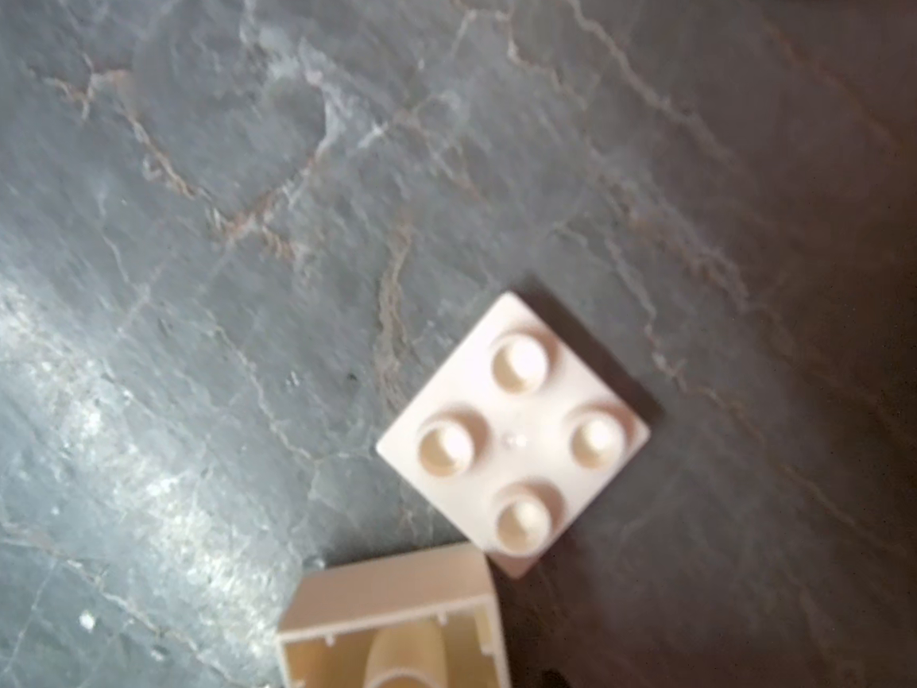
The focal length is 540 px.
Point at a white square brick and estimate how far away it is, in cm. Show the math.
Position in the image: (516, 433)
Opposite edges: (441, 512), (581, 361)
Apparent size = √((581 - 441)² + (512 - 361)²) = 206 px
Real size ≈ 3.2 cm
Depth = focal length · real size / apparent size = 540 · 3.2 / 206 = 8.4 cm
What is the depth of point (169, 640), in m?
0.100
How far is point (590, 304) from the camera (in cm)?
9.2
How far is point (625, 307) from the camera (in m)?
0.092
